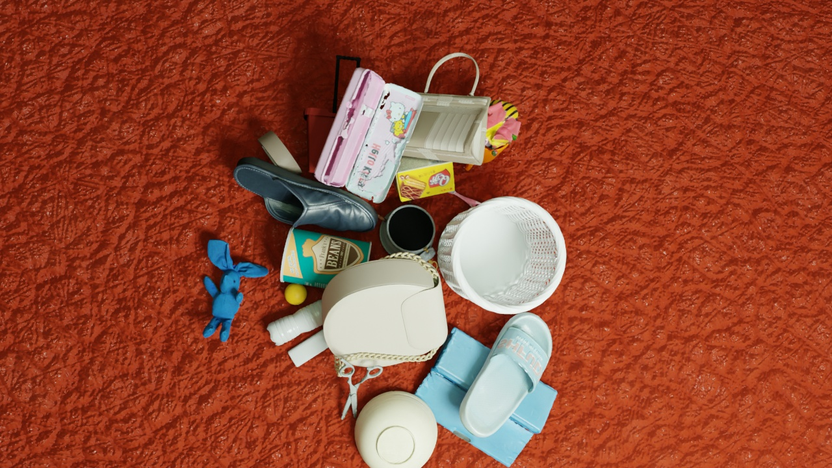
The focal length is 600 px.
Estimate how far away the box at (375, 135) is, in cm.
99.9
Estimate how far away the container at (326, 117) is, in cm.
108.3
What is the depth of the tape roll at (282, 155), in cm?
107.9
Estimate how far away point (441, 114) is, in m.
1.023
